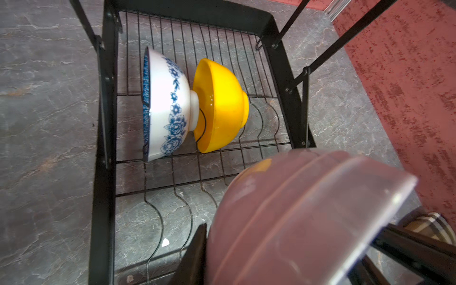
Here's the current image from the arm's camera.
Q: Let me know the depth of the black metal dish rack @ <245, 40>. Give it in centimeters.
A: 37.0
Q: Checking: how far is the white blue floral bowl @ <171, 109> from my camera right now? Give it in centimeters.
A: 14.8
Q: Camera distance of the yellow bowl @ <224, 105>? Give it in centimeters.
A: 16.8
